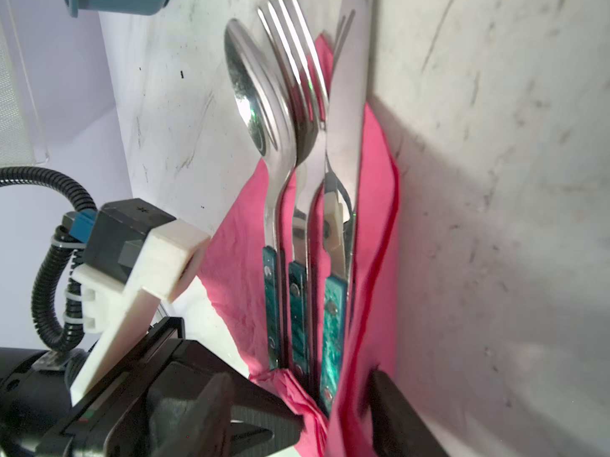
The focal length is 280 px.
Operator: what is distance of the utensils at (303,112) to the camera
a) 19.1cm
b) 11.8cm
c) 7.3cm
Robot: b)
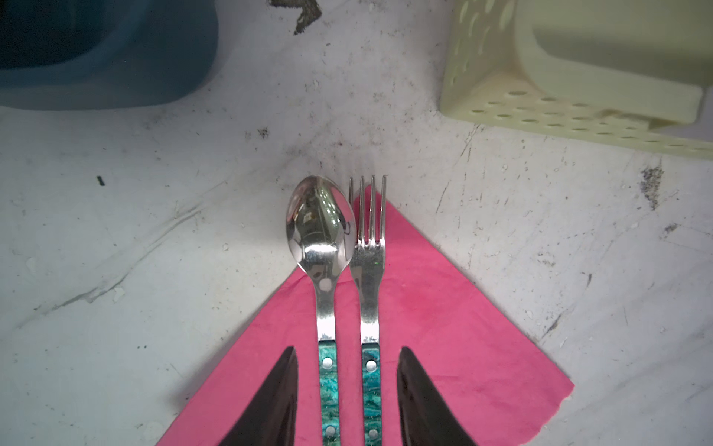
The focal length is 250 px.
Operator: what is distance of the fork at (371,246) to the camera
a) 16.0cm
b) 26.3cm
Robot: a)
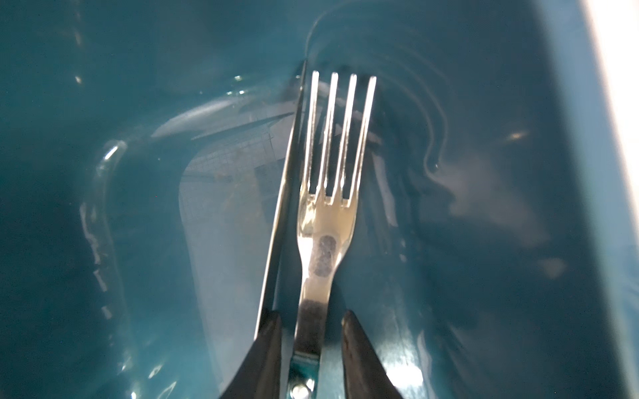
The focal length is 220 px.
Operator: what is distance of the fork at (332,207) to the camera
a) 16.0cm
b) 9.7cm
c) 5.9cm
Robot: b)
